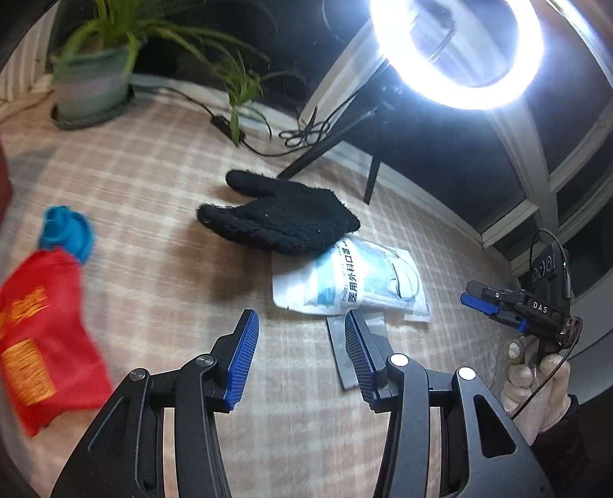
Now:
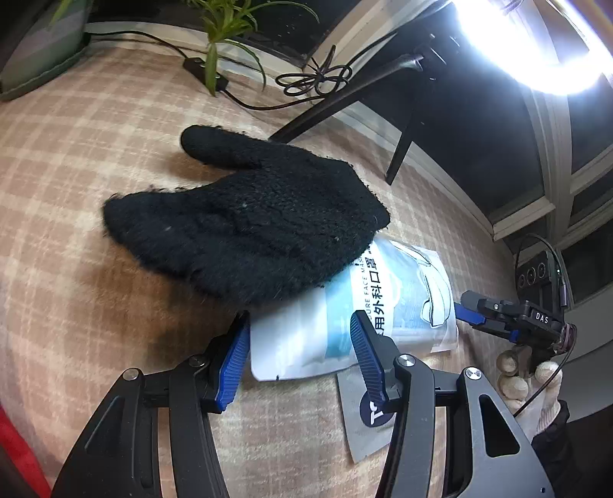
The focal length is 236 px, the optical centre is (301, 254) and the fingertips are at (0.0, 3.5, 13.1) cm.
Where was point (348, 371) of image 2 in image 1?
[334, 318]
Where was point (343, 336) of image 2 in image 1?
[328, 290]
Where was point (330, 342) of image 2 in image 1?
[320, 293]
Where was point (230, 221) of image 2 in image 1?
[259, 223]
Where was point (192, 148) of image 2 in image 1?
[233, 184]
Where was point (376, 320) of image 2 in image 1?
[350, 283]
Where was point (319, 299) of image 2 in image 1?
[312, 267]
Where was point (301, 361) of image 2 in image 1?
[302, 302]
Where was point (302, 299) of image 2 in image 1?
[301, 267]
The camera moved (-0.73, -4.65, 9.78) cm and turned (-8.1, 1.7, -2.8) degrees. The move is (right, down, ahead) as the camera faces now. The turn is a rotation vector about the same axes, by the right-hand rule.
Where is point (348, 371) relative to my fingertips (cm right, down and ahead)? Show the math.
Match in image 1: (334, 318)
Lens distortion: too large to triangulate
Depth ≈ 14.5 cm
Right of the camera ≈ 3.2 cm
Down from the camera ≈ 7.9 cm
Offset = (right, down, depth) − fingertips = (3.2, 7.9, 14.5) − (0.0, 3.5, 13.1) = (3.2, 4.4, 1.4) cm
Between the fingers? no
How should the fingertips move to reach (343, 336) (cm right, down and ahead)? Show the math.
Match in image 1: (328, 290)
Lens distortion: small
With the camera's turn undone = (328, 290) rotated by (8.1, -1.7, 2.8) degrees = (320, 257)
Shift in y = 257 − 336 = -79 px
Pixels from centre = 257 − 254 = 3 px
Depth = (focal length × move down − pixels from centre × move ahead) ÷ shift = (236 × (-4.65) − 3 × 9.78) ÷ (-79) = (-1097.4 − 29.34) ÷ (-79) = -1126.74 ÷ (-79) = 14.3 cm
Right of the camera ≈ 2.7 cm
Down from the camera ≈ 5.3 cm
Offset = (right, down, depth) − fingertips = (2.7, 5.3, 14.3) − (0.0, 3.5, 13.1) = (2.7, 1.8, 1.2) cm
Between the fingers? no
